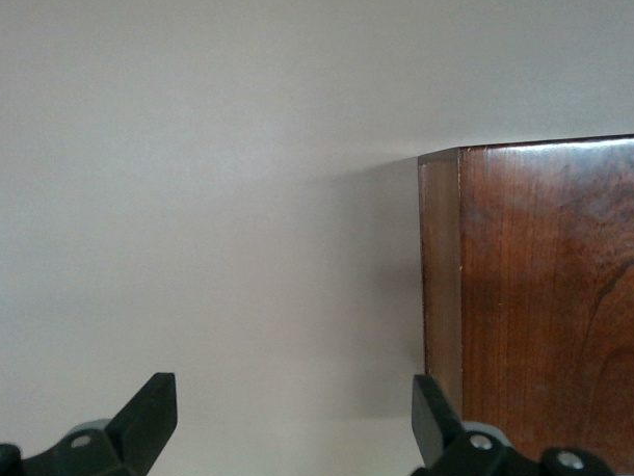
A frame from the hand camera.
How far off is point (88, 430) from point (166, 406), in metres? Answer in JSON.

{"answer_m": 0.038}

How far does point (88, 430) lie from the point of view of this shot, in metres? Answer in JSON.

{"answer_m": 0.111}

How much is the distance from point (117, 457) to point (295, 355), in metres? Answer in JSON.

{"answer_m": 0.542}

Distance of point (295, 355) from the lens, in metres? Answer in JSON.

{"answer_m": 0.635}

